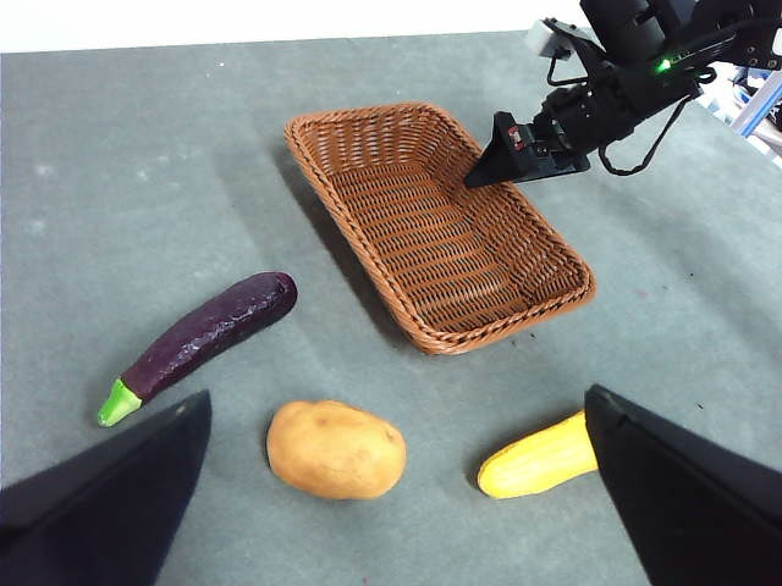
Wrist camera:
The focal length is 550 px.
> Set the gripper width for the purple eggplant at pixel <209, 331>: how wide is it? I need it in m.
I'd estimate 0.037 meters.
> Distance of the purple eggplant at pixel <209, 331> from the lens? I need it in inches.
The camera is 15.9 inches from the purple eggplant at pixel <209, 331>.
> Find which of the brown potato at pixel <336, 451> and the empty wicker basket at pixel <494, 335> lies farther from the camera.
The more distant is the empty wicker basket.
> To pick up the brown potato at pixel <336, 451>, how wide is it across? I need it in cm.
Probably around 5.9 centimeters.
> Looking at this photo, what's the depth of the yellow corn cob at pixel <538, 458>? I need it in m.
I'd estimate 0.399 meters.
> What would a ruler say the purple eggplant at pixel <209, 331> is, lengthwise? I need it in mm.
Around 157 millimeters, longest side.
